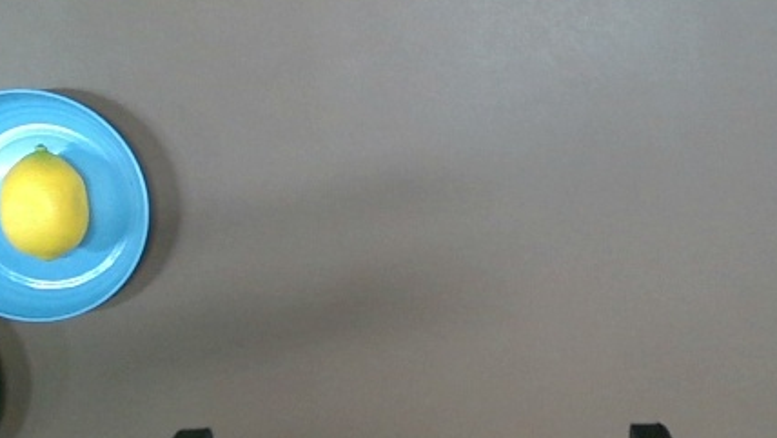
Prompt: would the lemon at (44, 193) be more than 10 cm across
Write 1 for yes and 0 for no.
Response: 0

